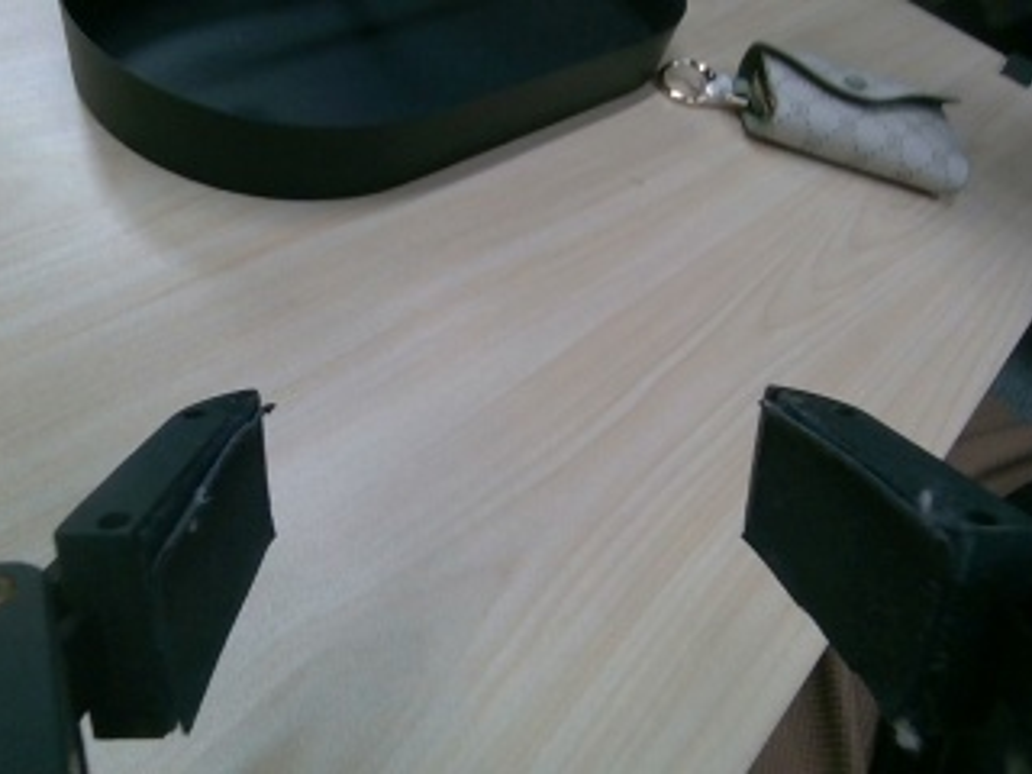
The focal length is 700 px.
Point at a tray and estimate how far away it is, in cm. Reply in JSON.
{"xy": [288, 98], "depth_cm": 26.6}
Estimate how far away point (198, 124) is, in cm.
21.2
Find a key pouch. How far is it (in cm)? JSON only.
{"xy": [833, 111], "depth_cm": 31.9}
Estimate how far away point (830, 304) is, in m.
0.269
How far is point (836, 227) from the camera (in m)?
0.303
